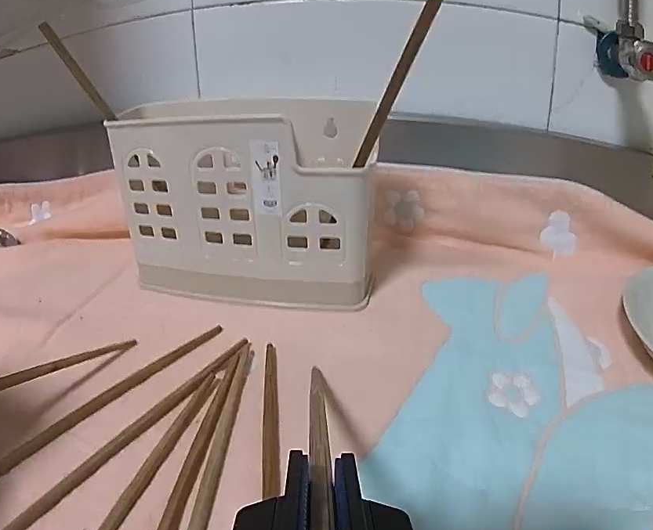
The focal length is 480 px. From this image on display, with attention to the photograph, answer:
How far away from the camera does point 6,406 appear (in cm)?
25.9

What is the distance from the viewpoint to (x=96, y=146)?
46.3 centimetres

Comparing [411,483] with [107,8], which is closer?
[411,483]

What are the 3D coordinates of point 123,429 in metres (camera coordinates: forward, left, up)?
(0.248, 0.117, -0.091)

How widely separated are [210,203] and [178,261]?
0.062 m

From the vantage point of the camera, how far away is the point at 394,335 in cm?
32.6

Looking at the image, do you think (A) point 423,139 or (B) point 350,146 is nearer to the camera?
(B) point 350,146

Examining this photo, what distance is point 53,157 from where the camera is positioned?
477mm

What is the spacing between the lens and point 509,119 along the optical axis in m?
0.407

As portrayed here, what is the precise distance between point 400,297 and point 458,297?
4.6 cm

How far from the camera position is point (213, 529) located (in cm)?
19.4

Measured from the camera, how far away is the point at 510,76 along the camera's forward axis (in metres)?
0.387

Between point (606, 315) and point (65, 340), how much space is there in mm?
422

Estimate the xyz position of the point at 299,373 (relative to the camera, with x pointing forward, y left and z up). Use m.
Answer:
(0.292, 0.017, -0.066)

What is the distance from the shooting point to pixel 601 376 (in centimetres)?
28.5

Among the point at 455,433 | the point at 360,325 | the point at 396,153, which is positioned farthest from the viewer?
the point at 396,153

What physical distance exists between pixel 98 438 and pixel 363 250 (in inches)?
8.30
